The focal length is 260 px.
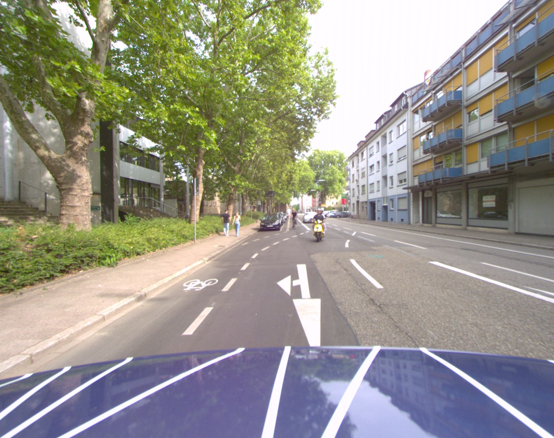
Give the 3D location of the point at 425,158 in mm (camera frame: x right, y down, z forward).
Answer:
(13842, -5637, 23833)

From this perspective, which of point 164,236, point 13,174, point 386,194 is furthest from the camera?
point 386,194

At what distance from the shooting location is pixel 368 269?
7274mm

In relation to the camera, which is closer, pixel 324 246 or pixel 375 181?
pixel 324 246

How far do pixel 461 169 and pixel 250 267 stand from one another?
18.0 meters

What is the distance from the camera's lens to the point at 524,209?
13595mm

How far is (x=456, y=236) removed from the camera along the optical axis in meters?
15.7

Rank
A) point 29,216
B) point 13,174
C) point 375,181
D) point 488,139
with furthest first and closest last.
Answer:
point 375,181 → point 488,139 → point 13,174 → point 29,216

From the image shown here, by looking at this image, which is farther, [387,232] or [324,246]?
[387,232]

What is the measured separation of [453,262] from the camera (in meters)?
7.95

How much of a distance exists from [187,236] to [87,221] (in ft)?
18.5

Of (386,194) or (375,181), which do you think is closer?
(386,194)

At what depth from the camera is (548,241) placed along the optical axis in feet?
39.3

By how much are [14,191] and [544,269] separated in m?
22.3

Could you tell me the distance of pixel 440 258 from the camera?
8659 millimetres

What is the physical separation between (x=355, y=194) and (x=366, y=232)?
31457 millimetres

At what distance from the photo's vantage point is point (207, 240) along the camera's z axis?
602 inches

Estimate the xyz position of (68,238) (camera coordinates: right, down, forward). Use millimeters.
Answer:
(-4847, 448, 6400)

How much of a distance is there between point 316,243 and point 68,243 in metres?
10.1

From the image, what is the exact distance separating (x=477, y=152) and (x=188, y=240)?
747 inches

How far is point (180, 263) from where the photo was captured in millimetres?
9051

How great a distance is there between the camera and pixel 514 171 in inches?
504

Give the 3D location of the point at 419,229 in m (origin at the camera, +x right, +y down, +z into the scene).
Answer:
(11.75, 0.86, 21.11)
